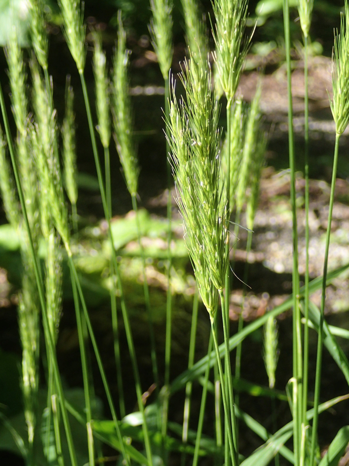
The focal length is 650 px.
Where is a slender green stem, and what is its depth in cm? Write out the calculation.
Location: (307, 232)
Endpoints: (305, 36), (305, 422)
Apparent span = 422 - 36 = 386 px
Real span ≈ 19.3 cm
Depth = focal length * real span / apparent span = 650 * 19.3 / 386 = 32.5 cm
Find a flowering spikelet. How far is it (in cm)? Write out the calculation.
Location: (200, 180)
Endpoints: (191, 59), (211, 316)
Apparent span = sqrt((211 - 191)^2 + (316 - 59)^2) = 258 px
Real span ≈ 10.2 cm
Depth = focal length * real span / apparent span = 650 * 10.2 / 258 = 25.7 cm
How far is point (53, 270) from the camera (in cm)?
34.3
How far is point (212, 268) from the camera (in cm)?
26.1
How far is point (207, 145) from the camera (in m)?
0.254
